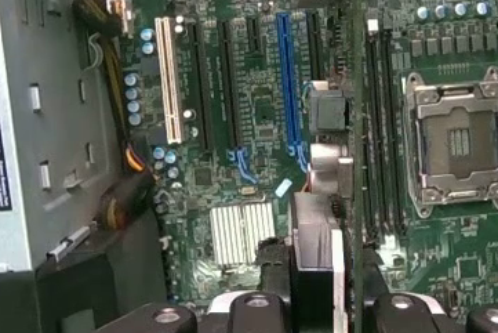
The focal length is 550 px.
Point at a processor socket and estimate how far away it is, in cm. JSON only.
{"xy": [455, 123], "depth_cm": 37.8}
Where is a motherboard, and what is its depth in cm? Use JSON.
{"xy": [237, 72], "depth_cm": 37.8}
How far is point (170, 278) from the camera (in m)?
0.386
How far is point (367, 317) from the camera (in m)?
0.115
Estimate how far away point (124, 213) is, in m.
0.318
